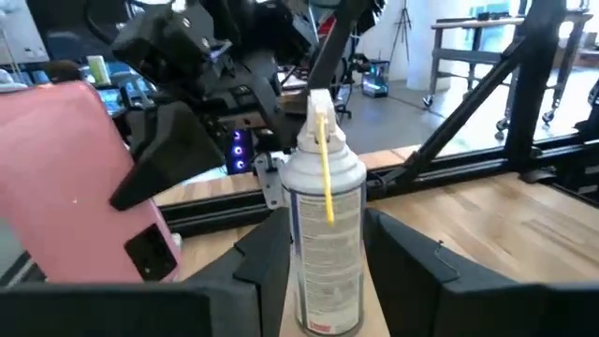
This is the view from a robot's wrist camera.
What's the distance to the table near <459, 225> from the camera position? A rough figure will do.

around 41 cm

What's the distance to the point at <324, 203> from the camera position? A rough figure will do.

around 21 cm

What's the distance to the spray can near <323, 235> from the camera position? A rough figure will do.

around 22 cm

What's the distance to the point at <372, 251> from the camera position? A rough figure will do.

around 9 cm

